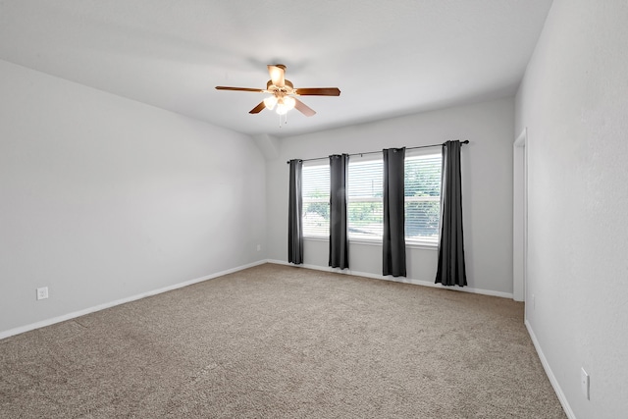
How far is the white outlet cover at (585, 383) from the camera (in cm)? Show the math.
Edge pixels: (584, 369), (587, 399)
Actual size ≈ 14.7 cm
Apparent size = √((587 - 584)² + (399 - 369)²) = 30 px
Focal length ≈ 280 px
Distance = focal length · actual size / apparent size = 280 · 14.7 / 30 = 137.2 cm
